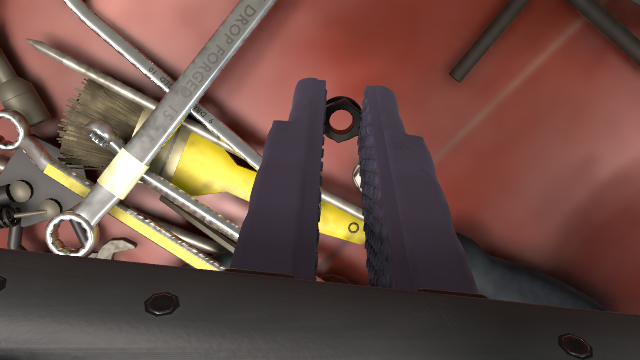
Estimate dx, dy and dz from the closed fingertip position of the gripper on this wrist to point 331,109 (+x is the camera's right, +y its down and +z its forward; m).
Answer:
(-0.004, 0.000, -0.004)

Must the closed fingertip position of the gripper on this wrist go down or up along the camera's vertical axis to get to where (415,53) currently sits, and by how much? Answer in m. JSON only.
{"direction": "up", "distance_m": 0.040}

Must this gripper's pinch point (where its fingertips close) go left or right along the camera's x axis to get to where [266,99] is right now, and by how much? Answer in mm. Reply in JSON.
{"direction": "left", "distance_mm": 38}

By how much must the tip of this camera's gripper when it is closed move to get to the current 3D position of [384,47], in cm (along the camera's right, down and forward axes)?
(2.5, -4.3, 7.0)

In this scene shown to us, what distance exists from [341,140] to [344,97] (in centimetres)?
1.8

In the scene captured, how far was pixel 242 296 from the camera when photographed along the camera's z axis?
0.076m

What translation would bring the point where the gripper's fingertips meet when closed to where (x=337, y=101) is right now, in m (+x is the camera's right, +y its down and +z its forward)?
(-0.002, -0.004, 0.000)

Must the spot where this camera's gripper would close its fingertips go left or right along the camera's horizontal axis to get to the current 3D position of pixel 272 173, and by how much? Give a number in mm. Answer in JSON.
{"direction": "left", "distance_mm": 21}

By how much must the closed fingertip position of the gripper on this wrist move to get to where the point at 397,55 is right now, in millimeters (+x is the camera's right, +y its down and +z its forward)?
(32, -39, 71)

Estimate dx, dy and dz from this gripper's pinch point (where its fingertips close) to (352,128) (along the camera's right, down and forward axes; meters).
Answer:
(0.004, 0.007, -0.002)

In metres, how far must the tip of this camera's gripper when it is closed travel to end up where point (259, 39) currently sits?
0.092

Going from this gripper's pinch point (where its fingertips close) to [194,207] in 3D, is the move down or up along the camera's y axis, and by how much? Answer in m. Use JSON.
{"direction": "down", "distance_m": 0.041}

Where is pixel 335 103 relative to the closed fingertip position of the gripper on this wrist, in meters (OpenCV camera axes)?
(-0.003, -0.002, -0.004)

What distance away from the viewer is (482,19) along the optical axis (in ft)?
0.893

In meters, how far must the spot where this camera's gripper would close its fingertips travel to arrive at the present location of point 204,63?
0.081

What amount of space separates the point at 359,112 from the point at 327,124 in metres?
0.013

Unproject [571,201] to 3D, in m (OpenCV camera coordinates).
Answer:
(0.144, 0.012, 0.298)

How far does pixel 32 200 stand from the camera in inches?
11.27

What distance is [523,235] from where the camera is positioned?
304mm

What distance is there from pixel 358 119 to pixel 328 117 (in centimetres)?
1.2
